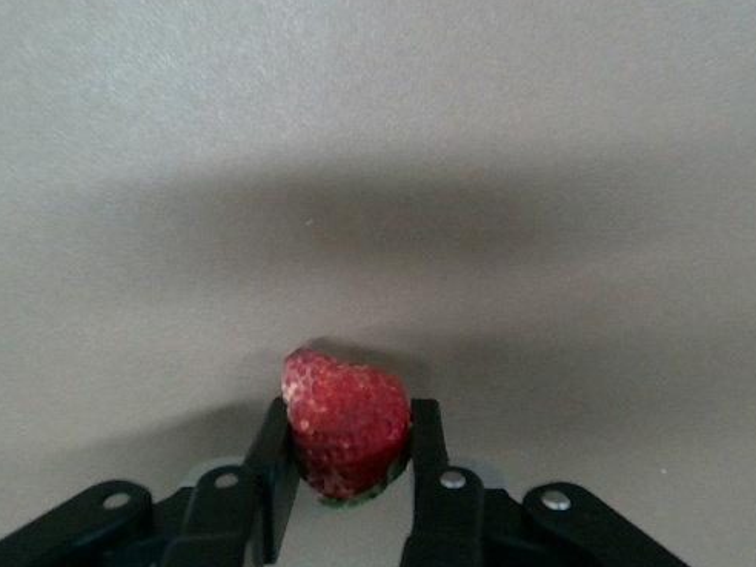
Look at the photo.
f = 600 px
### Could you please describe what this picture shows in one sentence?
A red strawberry is positioned between the two black fingers of a gripper, above a plain greyish surface with soft shadows.

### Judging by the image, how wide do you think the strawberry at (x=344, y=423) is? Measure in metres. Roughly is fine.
0.03 m

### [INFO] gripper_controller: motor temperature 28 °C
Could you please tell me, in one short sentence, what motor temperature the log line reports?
The log line reports a motor temperature of 28 °C.

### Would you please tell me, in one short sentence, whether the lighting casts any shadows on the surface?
Yes, there are soft, dark shadows on the surface.

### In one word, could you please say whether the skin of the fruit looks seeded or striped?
Seeded

